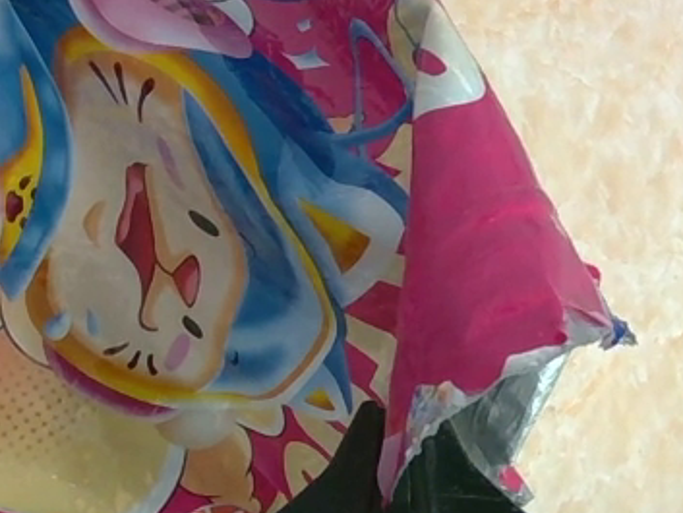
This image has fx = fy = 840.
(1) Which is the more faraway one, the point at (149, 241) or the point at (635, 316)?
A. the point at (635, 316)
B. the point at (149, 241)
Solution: A
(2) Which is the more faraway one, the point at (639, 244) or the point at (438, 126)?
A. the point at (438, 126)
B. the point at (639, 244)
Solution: B
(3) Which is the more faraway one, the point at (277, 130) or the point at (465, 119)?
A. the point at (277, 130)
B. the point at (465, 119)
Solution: A
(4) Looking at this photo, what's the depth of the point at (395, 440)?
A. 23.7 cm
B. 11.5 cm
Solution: B
